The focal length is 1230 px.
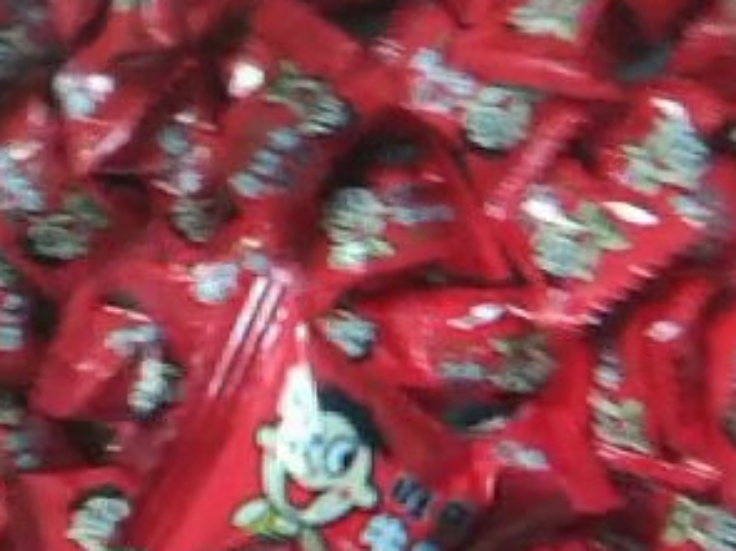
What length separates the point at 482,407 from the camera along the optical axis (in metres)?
0.219

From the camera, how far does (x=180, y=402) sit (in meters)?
0.220

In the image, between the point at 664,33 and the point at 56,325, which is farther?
the point at 56,325

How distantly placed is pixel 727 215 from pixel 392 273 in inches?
2.26

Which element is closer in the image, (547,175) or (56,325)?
(547,175)

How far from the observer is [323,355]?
0.681 feet

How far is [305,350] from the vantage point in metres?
0.208

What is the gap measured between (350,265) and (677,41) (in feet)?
0.221

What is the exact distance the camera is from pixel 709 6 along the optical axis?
0.206 m

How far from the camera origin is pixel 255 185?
0.202m

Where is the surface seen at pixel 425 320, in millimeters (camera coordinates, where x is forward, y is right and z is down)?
(214, 10, 8)

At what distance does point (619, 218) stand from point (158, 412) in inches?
3.46

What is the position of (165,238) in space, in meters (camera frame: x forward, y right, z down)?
(0.228, -0.037, -0.007)

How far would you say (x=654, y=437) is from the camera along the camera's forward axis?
8.12 inches

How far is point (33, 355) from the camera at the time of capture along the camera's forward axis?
0.226m

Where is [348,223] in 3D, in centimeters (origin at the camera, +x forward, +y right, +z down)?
(21.2, -0.3, -0.9)

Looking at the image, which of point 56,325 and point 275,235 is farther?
point 56,325

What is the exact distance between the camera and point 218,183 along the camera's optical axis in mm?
219

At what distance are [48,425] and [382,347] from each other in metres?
0.065

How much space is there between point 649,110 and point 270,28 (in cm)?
6.5

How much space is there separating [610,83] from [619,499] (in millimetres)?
70
